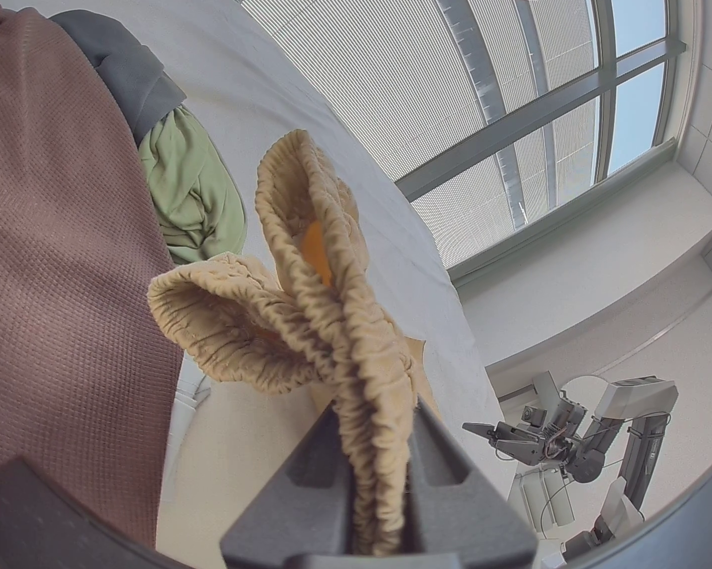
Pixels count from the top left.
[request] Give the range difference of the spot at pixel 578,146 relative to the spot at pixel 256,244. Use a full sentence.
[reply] Along the optical axis, the spot at pixel 578,146 is offset behind the spot at pixel 256,244 by 42.7 inches.
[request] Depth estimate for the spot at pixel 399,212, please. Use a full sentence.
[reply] Looking through the camera, the spot at pixel 399,212 is about 40.6 inches away.
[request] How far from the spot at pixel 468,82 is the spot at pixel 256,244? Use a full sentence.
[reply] Measured point to point, the spot at pixel 256,244 and the spot at pixel 468,82 are 55.8 inches apart.
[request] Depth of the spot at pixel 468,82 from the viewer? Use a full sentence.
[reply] The estimated depth of the spot at pixel 468,82 from the camera is 39.8 inches.
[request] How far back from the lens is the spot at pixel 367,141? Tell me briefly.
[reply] The spot at pixel 367,141 sits 49.1 inches from the camera.
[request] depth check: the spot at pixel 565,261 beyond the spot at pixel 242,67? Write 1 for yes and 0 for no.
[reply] 1
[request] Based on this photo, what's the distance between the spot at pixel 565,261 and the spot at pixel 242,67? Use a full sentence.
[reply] The direct distance between the spot at pixel 565,261 and the spot at pixel 242,67 works out to 93.5 inches.
